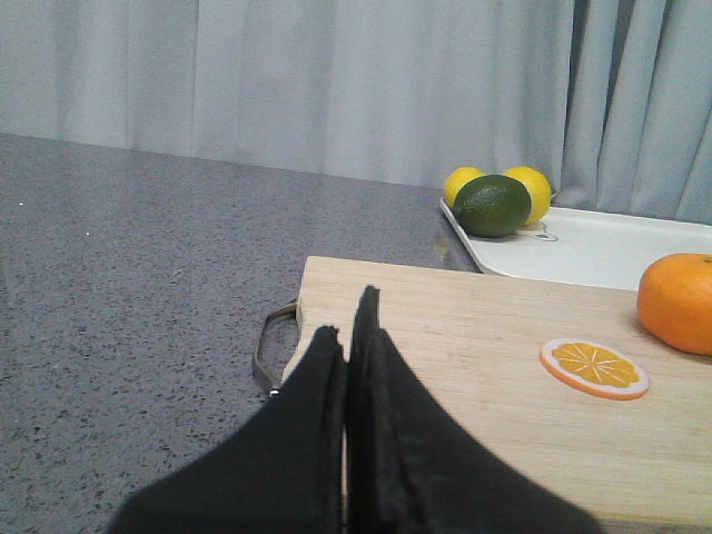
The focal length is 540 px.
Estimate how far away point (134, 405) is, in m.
0.253
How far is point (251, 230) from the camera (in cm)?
51.0
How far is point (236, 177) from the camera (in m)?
0.692
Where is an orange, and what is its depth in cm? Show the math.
Location: (679, 302)
Edges: (674, 254), (674, 347)
Size in pixels = 347 - 254 = 93 px
Actual size: about 6.1 cm
Distance from the camera = focal length * actual size / size in pixels = 540 * 6.1 / 93 = 35.4 cm
